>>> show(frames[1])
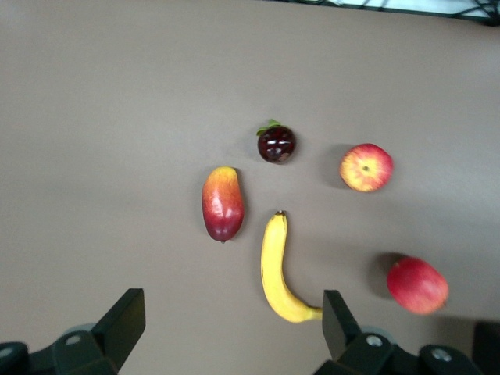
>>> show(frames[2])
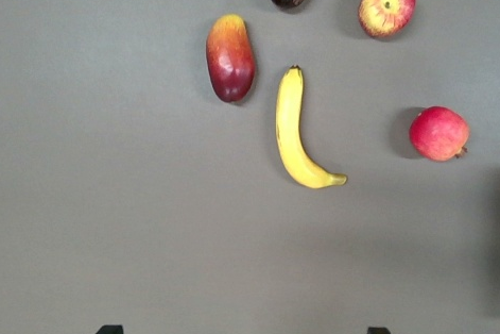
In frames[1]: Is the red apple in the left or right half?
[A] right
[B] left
A
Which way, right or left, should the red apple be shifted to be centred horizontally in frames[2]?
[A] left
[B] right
A
